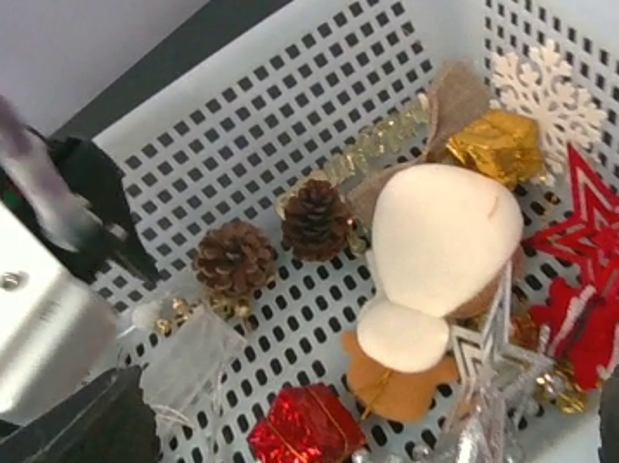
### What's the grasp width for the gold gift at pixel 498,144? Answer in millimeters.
approx. 43 mm

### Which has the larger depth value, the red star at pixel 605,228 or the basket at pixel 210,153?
the basket

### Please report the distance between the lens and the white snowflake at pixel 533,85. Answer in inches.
approx. 13.4 in

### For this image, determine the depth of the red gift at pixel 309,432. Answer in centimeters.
approx. 28.9 cm

